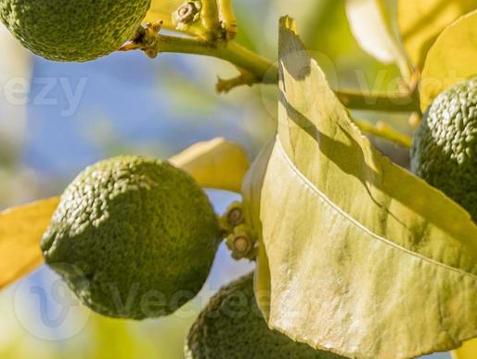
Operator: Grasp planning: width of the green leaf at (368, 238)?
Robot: 1.6 in.
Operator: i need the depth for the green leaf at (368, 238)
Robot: 14.9 in.
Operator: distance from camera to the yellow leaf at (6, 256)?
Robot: 18.9 in.
